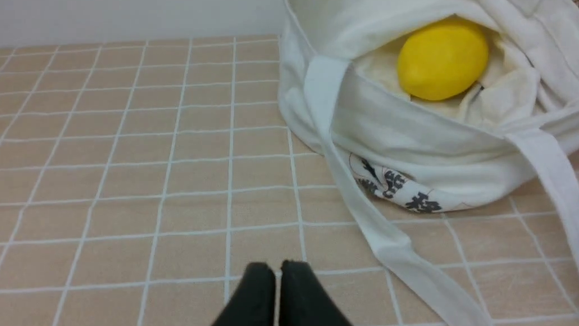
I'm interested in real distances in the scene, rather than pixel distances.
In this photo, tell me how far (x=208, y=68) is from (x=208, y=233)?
221 mm

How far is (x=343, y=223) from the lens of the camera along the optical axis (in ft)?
1.079

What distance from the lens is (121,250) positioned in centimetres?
31.3

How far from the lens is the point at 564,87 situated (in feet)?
1.183

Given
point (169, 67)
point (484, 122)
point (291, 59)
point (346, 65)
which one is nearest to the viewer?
point (346, 65)

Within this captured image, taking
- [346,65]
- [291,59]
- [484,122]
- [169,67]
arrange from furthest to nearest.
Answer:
[169,67] > [484,122] > [291,59] > [346,65]

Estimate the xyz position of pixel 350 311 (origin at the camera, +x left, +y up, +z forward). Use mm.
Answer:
(-33, -81, 278)

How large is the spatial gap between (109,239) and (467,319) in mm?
216

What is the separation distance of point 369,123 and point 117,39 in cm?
33.9

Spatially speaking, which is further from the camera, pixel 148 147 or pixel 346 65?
pixel 148 147

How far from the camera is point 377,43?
1.383 ft

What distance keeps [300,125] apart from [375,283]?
5.62 inches

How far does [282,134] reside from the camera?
0.408 metres

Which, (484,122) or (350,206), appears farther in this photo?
(484,122)

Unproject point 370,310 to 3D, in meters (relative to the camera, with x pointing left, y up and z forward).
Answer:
(-0.044, -0.081, 0.278)

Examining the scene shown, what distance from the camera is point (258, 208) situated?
342 millimetres

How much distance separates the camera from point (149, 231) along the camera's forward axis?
1.065ft

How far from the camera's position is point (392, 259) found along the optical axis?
0.952ft

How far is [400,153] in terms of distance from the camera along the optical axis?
1.059ft

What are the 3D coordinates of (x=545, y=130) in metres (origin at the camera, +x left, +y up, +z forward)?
(-0.156, 0.020, 0.319)

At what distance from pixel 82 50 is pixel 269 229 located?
0.328 meters

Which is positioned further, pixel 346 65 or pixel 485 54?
pixel 485 54

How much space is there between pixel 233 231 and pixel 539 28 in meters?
0.260
